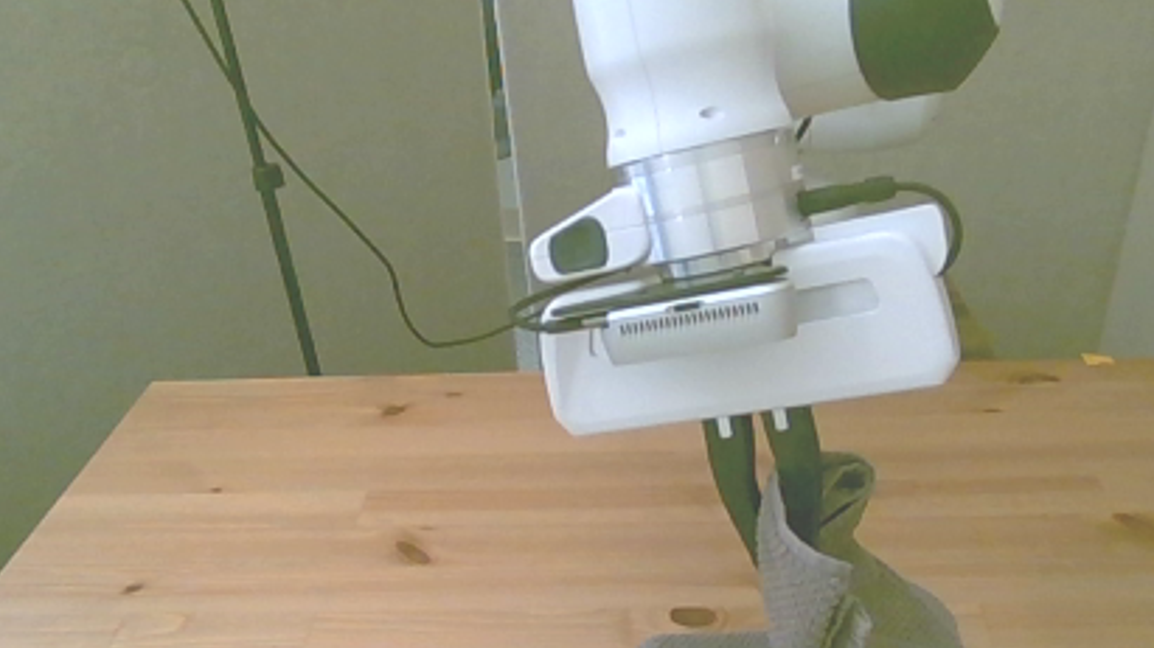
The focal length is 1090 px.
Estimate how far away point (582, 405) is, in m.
0.550
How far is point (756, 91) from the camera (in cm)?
47.6
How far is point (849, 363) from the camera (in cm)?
49.9
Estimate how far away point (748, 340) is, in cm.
51.2
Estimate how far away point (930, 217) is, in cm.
48.3
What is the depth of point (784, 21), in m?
0.513
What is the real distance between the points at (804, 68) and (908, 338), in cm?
14.4
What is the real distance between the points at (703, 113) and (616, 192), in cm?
5.6
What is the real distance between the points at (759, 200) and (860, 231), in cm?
4.7
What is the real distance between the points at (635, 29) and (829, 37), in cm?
10.4
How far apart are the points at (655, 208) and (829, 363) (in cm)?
10.7
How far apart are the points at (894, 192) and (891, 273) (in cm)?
3.7
